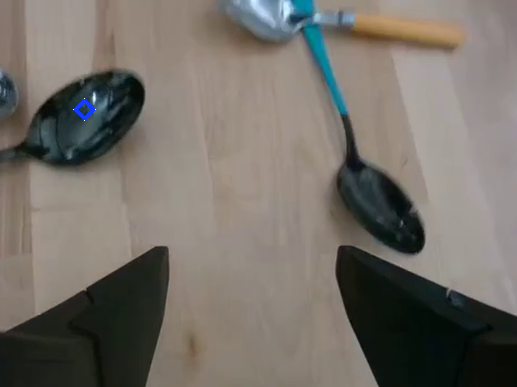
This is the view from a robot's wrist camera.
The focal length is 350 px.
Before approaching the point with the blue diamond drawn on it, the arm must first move 0.075 m to the left and 0.036 m up.
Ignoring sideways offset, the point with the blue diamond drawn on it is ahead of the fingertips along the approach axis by 0.078 m.
